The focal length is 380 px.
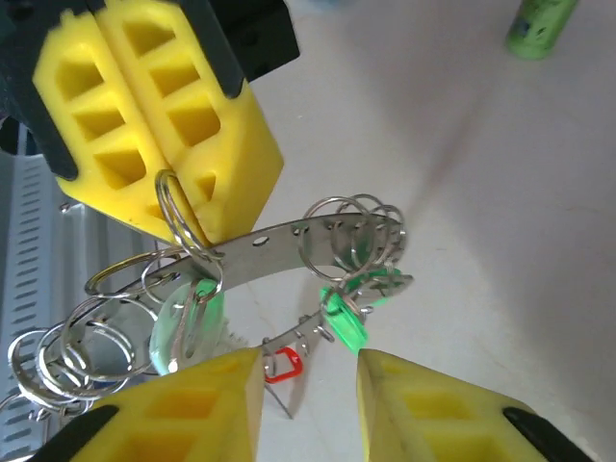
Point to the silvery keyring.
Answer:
(279, 239)

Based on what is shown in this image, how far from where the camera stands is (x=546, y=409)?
9.86 inches

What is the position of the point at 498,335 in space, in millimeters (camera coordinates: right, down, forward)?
(141, 77, 276)

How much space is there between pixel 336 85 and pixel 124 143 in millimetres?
365

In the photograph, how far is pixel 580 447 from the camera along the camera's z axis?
0.784 feet

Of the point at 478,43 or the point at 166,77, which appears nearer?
the point at 166,77

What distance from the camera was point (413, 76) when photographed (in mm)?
415

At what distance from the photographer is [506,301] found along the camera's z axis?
28.7 centimetres

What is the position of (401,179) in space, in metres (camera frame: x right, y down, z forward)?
(0.088, -0.047, 0.349)

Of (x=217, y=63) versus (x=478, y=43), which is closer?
(x=217, y=63)

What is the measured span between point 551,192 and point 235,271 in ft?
1.109

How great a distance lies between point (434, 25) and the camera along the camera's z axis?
45.7 cm

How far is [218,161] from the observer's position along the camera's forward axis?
3.38 inches

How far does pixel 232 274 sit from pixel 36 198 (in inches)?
14.43

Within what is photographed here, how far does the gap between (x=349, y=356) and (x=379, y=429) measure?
0.706ft

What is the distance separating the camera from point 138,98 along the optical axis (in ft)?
0.285

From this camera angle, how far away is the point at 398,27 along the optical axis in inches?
18.07

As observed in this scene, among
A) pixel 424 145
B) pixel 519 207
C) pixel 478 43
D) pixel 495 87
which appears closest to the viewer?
pixel 519 207
